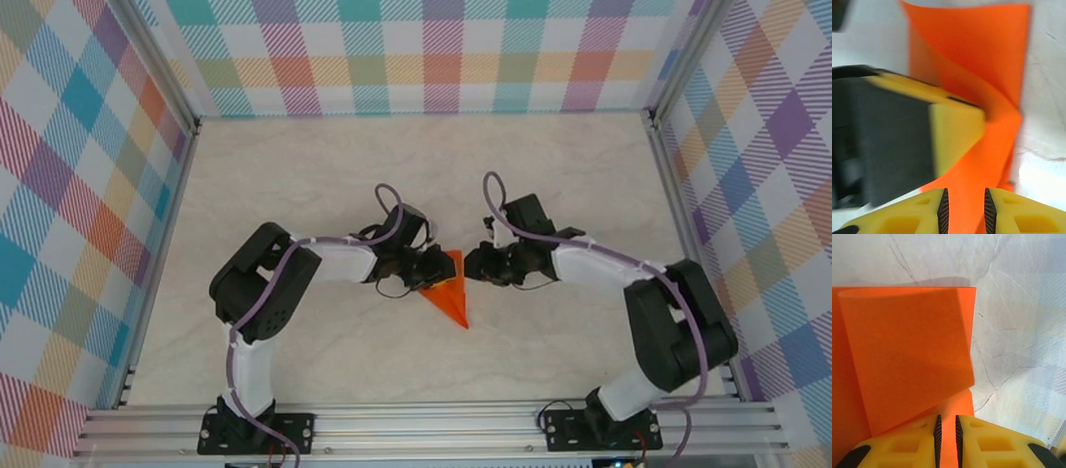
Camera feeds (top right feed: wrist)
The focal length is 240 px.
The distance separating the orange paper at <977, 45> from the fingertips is 8.6 cm.
